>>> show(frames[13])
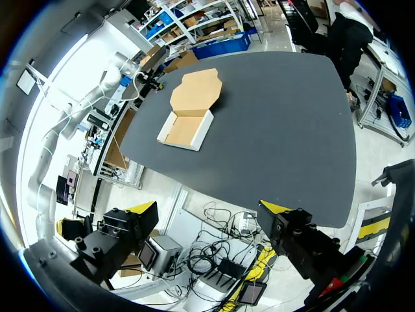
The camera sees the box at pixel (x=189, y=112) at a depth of 20.6 inches.
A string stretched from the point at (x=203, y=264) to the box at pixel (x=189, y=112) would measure 43.2 inches.
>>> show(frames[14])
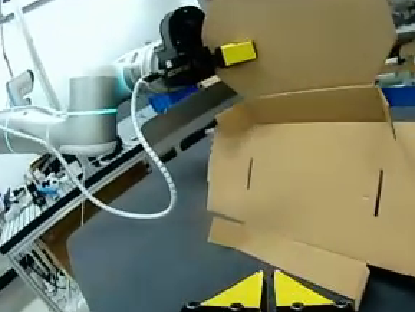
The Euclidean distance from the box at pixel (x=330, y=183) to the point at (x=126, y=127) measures 99.2 inches.
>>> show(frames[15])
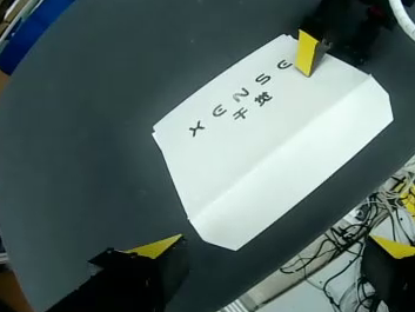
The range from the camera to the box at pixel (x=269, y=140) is 7.4 inches.
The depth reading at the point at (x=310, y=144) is 6.9 inches.
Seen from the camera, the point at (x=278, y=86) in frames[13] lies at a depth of 15.3 inches.
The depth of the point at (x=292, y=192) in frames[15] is 7.0 inches.
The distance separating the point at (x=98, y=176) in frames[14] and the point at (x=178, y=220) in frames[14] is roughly 40.1 inches.
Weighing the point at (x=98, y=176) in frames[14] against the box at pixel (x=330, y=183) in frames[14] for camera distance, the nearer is the box at pixel (x=330, y=183) in frames[14].
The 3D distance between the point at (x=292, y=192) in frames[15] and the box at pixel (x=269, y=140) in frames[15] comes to 1.7 inches.
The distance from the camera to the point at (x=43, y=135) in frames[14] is 19.7 inches.
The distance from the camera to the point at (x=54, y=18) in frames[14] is 114.6 inches.
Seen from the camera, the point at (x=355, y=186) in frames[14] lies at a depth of 10.4 inches.
